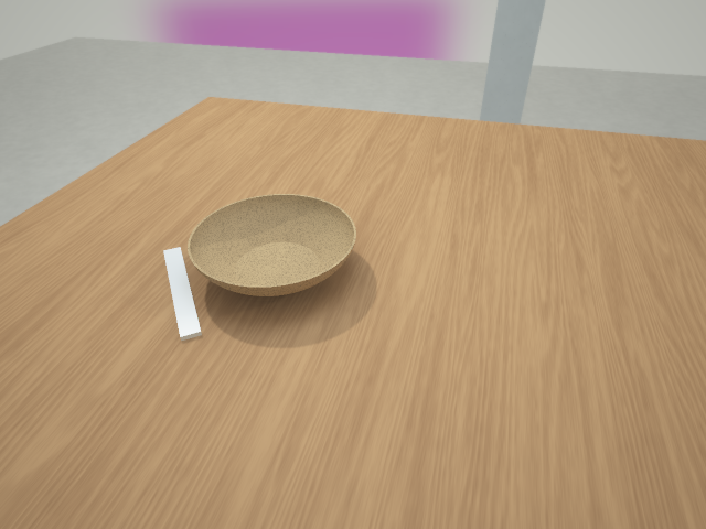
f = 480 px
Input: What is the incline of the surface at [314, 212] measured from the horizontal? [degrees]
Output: 54 degrees
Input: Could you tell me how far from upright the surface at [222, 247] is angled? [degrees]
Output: 50 degrees
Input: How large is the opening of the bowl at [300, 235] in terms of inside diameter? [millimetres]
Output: 164 mm
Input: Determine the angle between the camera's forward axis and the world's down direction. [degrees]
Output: 53 degrees
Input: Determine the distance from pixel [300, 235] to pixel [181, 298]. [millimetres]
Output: 149 mm
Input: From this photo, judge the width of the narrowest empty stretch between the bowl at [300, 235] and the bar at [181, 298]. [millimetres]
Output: 25 mm
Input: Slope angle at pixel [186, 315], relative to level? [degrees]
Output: 0 degrees
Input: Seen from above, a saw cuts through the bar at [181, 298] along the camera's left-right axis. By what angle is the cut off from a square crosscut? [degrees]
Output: 23 degrees
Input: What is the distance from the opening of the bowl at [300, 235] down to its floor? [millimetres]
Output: 40 mm
